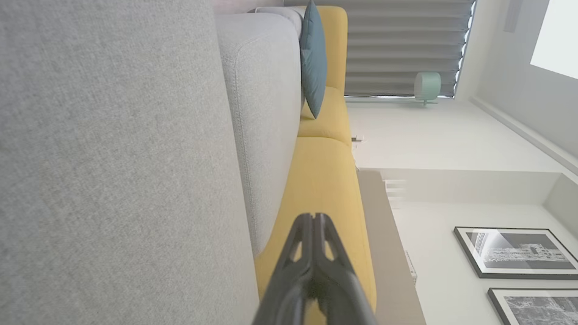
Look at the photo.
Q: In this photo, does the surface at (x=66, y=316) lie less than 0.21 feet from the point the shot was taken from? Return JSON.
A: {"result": false}
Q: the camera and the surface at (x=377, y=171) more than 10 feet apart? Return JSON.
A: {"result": false}
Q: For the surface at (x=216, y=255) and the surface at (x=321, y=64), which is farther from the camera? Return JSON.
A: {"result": "surface at (x=321, y=64)"}
